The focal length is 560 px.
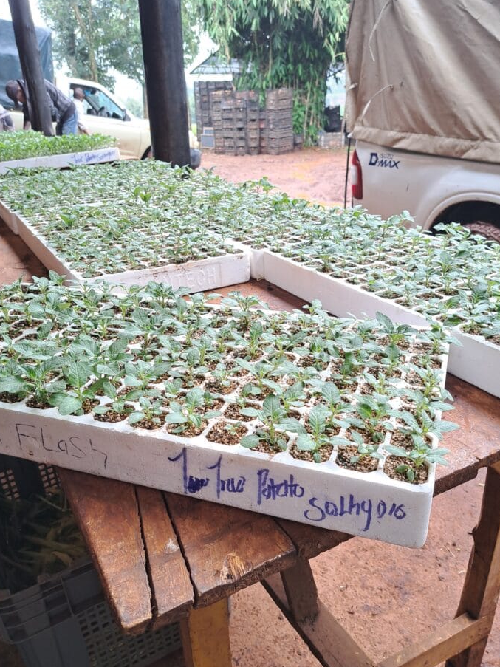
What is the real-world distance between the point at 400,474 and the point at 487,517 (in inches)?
35.6

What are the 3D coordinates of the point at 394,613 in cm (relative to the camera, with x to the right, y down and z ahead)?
(60, 117, 228)

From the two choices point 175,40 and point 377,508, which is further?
point 175,40

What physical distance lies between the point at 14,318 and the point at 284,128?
15376 mm

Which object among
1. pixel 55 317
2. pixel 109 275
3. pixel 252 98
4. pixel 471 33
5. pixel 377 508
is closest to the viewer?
pixel 377 508

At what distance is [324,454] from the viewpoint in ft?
3.39

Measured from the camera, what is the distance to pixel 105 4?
894 inches

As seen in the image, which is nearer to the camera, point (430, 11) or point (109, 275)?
point (109, 275)

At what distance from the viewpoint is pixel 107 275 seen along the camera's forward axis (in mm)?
2045

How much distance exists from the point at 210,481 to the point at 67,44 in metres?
27.2

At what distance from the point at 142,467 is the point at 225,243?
4.47ft

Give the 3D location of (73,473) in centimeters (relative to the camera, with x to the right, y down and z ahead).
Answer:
(-38, 30, 120)

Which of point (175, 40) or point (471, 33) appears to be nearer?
point (471, 33)

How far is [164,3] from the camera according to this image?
401 cm

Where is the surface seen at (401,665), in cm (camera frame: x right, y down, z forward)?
(46, 100, 166)

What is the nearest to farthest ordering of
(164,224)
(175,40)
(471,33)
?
(164,224) → (471,33) → (175,40)

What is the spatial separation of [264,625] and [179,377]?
5.03 feet

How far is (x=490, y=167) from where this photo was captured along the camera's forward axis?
351 centimetres

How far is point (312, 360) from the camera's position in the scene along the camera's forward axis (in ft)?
4.53

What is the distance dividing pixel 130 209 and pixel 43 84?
637cm

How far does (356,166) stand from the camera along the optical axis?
439 cm

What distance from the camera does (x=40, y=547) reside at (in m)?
2.12

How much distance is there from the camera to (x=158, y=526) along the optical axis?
1.04 m
